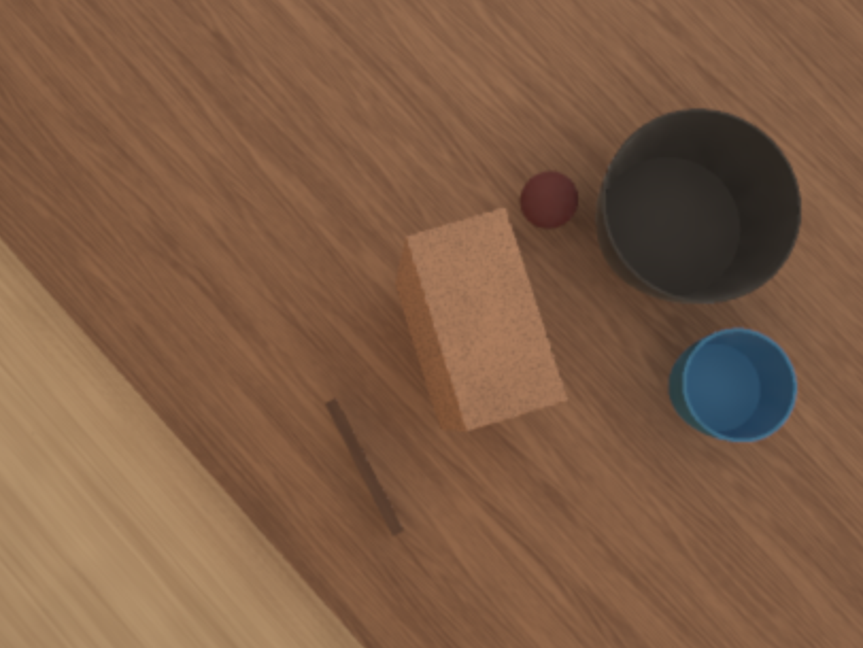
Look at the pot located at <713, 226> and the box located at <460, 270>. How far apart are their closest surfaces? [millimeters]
112 millimeters
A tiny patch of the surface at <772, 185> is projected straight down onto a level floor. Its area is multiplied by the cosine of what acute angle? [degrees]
80 degrees
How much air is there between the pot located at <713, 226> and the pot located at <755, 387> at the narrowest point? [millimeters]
28 millimeters
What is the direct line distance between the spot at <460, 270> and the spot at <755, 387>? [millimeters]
385 millimeters
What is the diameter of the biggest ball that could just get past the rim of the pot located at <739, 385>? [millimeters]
100 millimeters
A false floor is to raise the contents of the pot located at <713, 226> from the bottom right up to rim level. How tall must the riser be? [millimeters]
80 millimeters
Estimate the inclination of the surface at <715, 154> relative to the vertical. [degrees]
15 degrees
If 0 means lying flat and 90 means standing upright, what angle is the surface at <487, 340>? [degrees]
0 degrees
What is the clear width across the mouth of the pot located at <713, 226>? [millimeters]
177 millimeters
